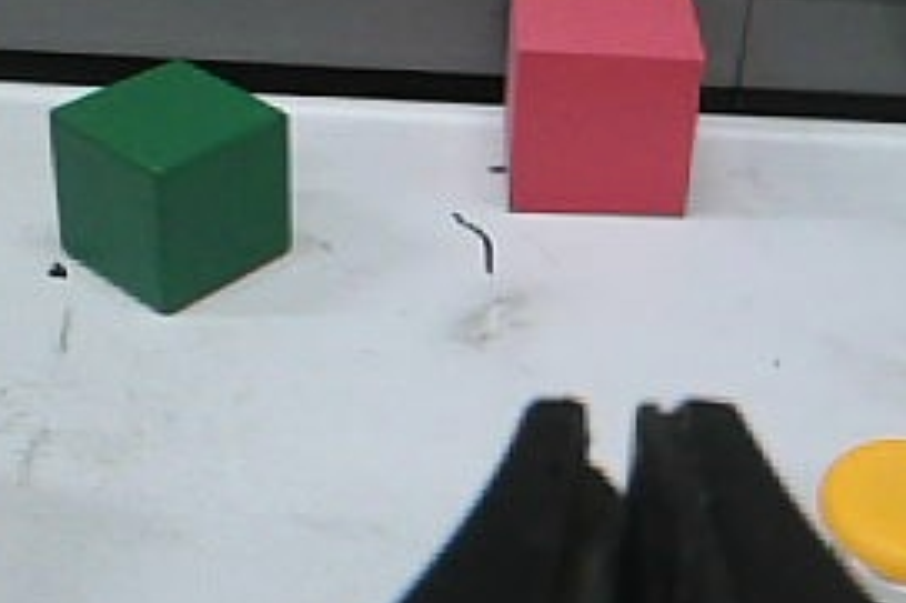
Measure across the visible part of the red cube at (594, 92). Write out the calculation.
Actual size ≈ 6.0 cm
Edges: (507, 88), (696, 97)
Size in the image = √((696 - 507)² + (97 - 88)²) = 189 px
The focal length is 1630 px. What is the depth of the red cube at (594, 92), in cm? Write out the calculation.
Distance from the camera = focal length × actual size / size in the image = 1630 × 6.0 / 189 = 51.7 cm
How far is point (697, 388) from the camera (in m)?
0.46
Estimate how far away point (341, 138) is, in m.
0.56
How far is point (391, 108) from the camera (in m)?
0.58
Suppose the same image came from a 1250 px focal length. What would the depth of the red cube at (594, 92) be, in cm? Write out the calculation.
Distance from the camera = focal length × actual size / size in the image = 1250 × 6.0 / 189 = 39.7 cm
